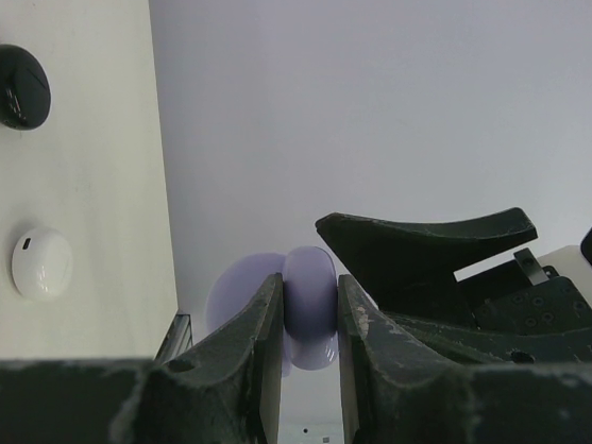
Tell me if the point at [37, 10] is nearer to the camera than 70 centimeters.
Yes.

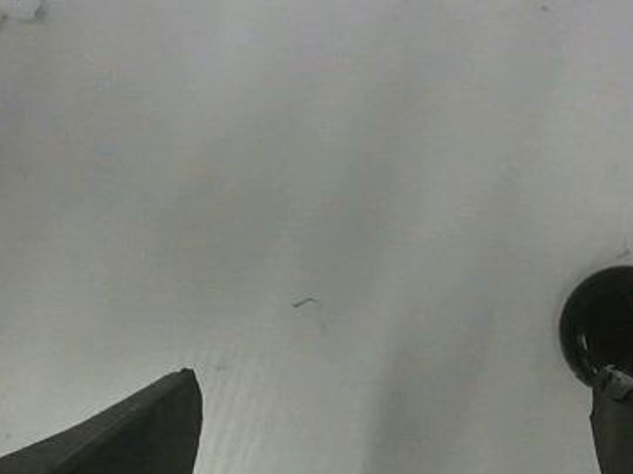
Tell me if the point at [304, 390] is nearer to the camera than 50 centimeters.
Yes.

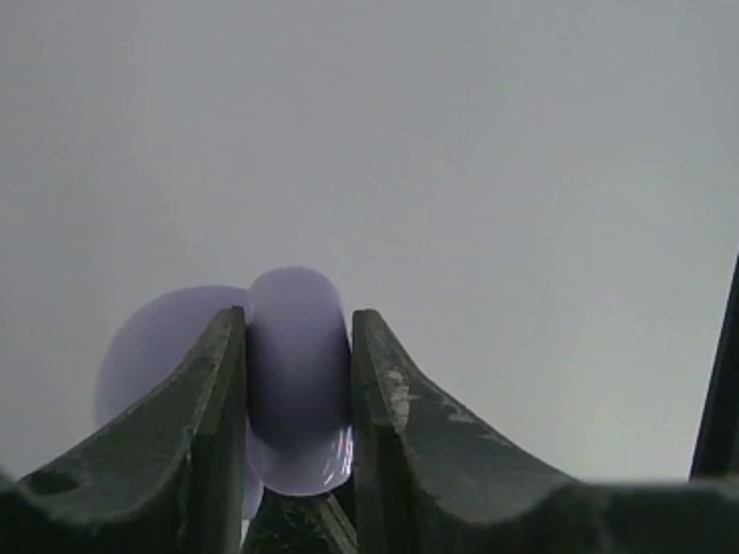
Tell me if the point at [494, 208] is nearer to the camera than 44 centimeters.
No.

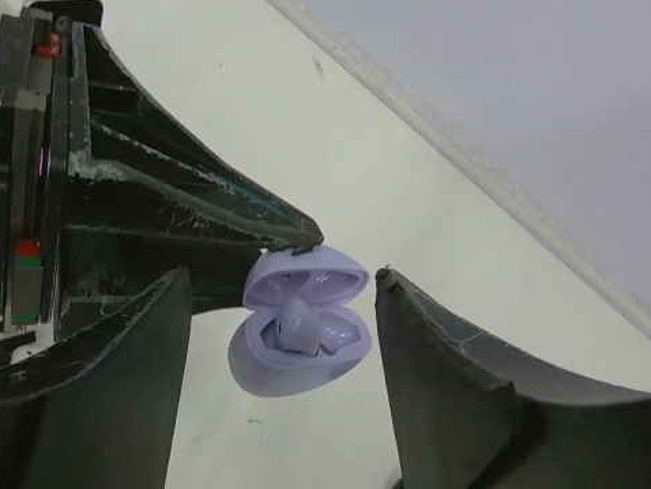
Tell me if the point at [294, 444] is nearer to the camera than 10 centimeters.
No.

